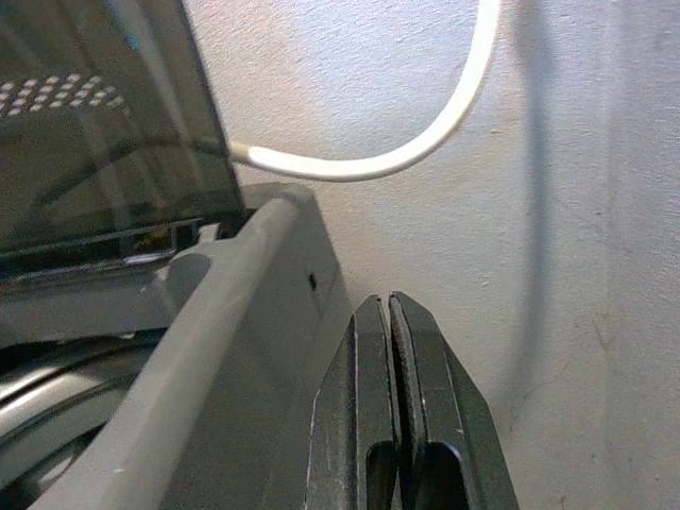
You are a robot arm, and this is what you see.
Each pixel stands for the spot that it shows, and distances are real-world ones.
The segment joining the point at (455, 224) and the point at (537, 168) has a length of 10 centimeters.
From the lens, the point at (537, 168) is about 46 centimeters away.
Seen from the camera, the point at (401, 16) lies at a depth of 43 centimeters.
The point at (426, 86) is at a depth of 45 centimeters.
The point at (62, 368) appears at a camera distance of 43 centimeters.
